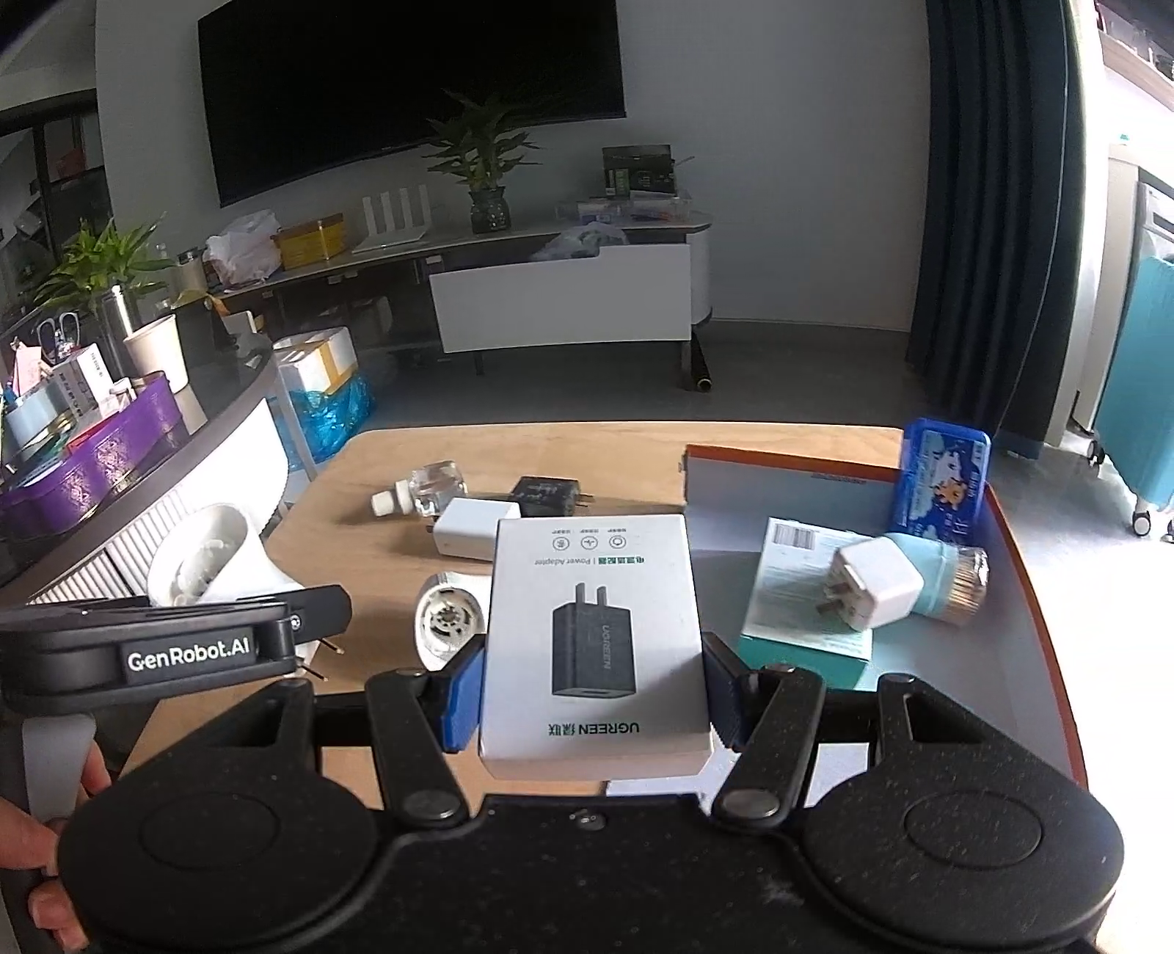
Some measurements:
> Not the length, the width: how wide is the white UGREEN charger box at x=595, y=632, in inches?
1.9 in
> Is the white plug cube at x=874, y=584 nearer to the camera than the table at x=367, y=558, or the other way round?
The white plug cube
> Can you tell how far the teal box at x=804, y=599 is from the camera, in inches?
10.6 in
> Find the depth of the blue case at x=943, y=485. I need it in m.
0.292 m
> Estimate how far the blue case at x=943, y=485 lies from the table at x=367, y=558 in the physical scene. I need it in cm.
39.6 cm
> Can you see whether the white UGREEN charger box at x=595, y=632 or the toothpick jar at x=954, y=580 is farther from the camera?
The toothpick jar
